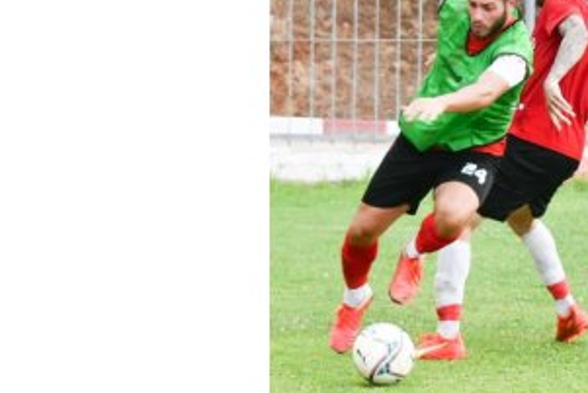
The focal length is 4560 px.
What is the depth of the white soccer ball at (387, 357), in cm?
1337.5
